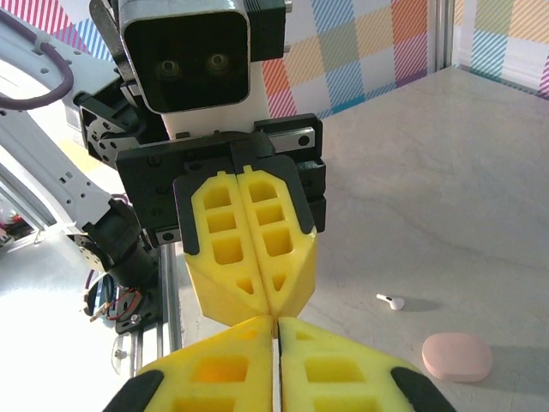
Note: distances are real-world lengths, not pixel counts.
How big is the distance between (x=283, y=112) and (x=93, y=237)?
1.703 ft

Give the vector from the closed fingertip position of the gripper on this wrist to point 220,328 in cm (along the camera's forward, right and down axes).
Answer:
(35.2, -6.8, 12.5)

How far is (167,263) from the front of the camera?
0.56 m

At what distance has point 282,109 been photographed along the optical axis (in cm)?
79.4

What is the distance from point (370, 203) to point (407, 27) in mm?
493

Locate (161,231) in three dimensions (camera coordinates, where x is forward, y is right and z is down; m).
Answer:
(0.177, -0.057, 0.013)

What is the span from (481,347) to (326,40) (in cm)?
65.2

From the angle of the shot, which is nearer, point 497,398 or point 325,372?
point 325,372

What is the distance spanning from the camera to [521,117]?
576 millimetres

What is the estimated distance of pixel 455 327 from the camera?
1.174ft

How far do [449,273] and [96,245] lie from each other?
452mm

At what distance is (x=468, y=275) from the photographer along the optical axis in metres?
0.40

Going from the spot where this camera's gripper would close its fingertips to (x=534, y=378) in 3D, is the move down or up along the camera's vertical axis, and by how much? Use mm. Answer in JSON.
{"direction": "down", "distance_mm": 122}

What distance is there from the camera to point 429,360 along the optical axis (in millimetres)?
320

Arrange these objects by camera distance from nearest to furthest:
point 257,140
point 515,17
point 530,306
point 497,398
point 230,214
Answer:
point 230,214, point 257,140, point 497,398, point 530,306, point 515,17

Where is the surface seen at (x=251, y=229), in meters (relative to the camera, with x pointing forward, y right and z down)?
(0.125, -0.007, 0.008)

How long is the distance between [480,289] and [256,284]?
36.8 cm

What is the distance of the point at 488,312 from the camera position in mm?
358

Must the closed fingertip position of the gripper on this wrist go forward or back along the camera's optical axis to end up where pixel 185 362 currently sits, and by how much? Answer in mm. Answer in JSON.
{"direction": "back", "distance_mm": 26}

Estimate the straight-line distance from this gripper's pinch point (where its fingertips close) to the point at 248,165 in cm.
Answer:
7.6

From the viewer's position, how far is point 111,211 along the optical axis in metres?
0.46

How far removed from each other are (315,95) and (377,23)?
0.659 feet

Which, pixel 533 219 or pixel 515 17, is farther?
pixel 515 17

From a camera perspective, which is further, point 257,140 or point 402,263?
point 402,263

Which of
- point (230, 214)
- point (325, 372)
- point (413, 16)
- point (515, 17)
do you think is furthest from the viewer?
point (413, 16)

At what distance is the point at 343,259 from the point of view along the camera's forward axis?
466 mm

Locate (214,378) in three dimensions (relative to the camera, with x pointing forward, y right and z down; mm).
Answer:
(72, -12, 37)
